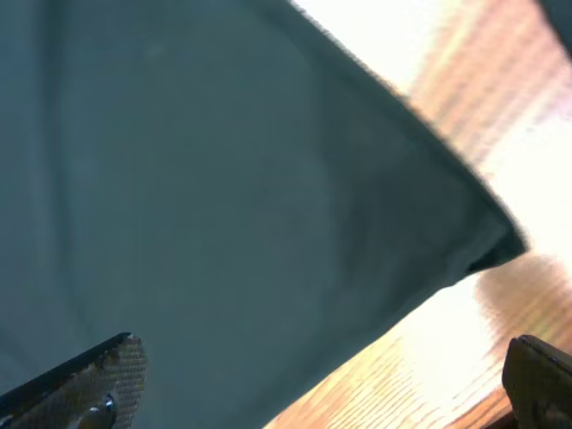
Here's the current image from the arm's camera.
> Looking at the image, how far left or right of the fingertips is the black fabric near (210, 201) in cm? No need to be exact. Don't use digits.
seven centimetres left
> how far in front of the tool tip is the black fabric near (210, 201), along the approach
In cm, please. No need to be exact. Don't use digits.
sixteen centimetres
